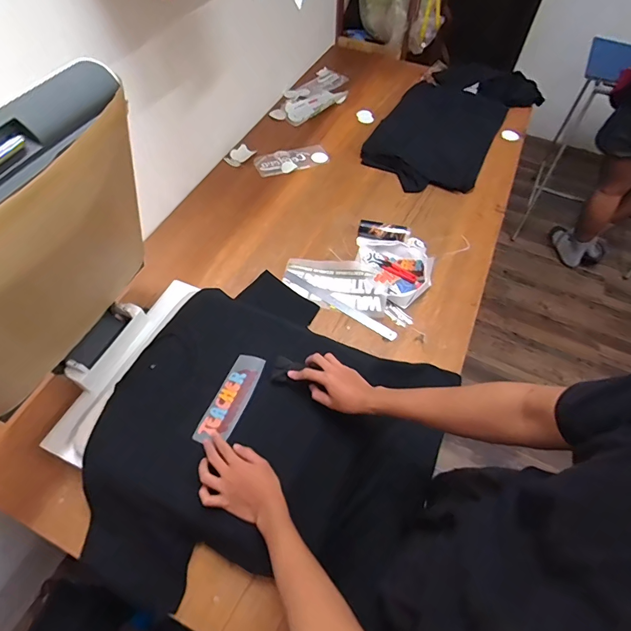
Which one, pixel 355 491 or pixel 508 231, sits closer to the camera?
pixel 355 491

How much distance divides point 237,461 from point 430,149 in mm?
1228

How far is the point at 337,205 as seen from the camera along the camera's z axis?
1.19 metres

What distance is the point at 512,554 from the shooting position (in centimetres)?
34.3

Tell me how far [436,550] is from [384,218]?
87.1 centimetres

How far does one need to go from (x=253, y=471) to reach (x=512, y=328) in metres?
1.65

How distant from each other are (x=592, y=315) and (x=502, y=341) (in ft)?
1.85

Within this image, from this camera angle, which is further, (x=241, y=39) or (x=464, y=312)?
(x=241, y=39)

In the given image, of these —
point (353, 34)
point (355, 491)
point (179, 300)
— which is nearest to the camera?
point (355, 491)

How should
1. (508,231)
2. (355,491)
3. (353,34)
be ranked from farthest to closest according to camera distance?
(508,231) → (353,34) → (355,491)

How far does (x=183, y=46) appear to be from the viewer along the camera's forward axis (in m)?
1.11

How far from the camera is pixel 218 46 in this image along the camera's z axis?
1256 mm

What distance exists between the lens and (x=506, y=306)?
6.409 ft

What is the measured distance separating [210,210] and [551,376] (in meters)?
1.61

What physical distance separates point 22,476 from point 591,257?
2.60 meters

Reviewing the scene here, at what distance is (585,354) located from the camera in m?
1.85

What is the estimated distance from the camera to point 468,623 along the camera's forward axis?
32.7 centimetres

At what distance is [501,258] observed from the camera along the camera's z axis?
2112 millimetres

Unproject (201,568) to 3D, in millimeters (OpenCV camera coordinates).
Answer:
(-194, 429, 662)

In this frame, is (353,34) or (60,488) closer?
(60,488)

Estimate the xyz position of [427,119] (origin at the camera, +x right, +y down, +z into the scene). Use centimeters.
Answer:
(38.6, -67.4, 134.1)

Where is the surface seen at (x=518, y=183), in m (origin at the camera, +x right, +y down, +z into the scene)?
(1.244, -0.808, 2.396)

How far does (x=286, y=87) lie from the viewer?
5.183 ft
